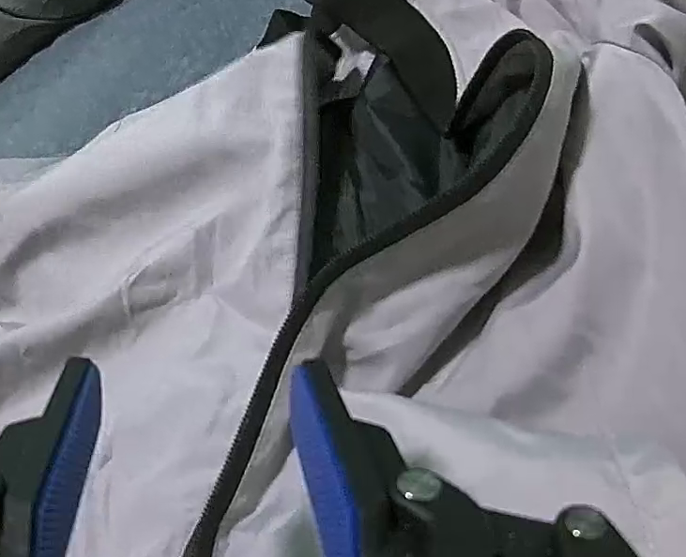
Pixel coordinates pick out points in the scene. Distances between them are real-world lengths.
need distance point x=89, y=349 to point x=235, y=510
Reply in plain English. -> Just about 15.2 centimetres.
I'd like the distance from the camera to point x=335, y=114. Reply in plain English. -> Estimated at 33.6 centimetres.
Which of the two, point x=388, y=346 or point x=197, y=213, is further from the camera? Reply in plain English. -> It would be point x=197, y=213.
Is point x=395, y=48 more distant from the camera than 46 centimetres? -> no
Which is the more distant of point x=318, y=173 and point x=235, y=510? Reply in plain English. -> My answer is point x=318, y=173.
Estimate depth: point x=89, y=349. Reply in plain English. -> Its depth is about 28.6 centimetres.
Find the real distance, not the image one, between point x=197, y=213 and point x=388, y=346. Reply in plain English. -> That's roughly 14.5 centimetres.
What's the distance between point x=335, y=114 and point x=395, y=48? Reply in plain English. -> About 5.5 centimetres, straight-line.
